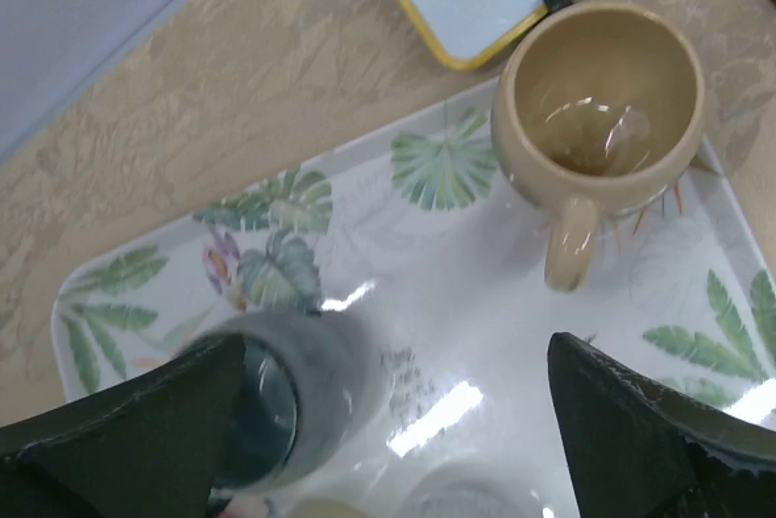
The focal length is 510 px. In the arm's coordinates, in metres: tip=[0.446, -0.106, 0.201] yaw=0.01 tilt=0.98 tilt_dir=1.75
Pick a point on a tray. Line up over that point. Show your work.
Tray: pixel (403, 230)
Spot straight below the gripper: (473, 336)
Gap right in the image ≈ -0.043 m
Gap up in the image ≈ 0.067 m
Image right, in the arm's axes = (cos(yaw), sin(yaw)) = (cos(0.01), sin(0.01)) = (1.000, 0.010)
Image up, in the arm's axes = (-sin(yaw), cos(yaw)) = (-0.010, 1.000)
Move = gap right × image right + gap up × image up = -0.043 × (1.000, 0.010) + 0.067 × (-0.010, 1.000) = (-0.044, 0.067) m
New position = tip + move = (0.446, -0.106) + (-0.044, 0.067) = (0.402, -0.039) m
Length of the move = √((-0.044)² + 0.067²) = 0.080 m
Lined up before the move (within 0.02 m)? 0.080 ≥ 0.02, so no
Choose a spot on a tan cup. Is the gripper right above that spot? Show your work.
Tan cup: pixel (608, 52)
Spot straight below the gripper: (473, 336)
Gap right in the image ≈ 0.077 m
Gap up in the image ≈ 0.142 m
Image right, in the arm's axes = (cos(yaw), sin(yaw)) = (cos(0.01), sin(0.01)) = (1.000, 0.010)
Image up, in the arm's axes = (-sin(yaw), cos(yaw)) = (-0.010, 1.000)
Move = gap right × image right + gap up × image up = 0.077 × (1.000, 0.010) + 0.142 × (-0.010, 1.000) = (0.076, 0.143) m
New position = tip + move = (0.446, -0.106) + (0.076, 0.143) = (0.522, 0.037) m
Length of the move = √(0.076² + 0.143²) = 0.162 m
Lined up (within 0.02 m)? 0.162 ≥ 0.02, so no
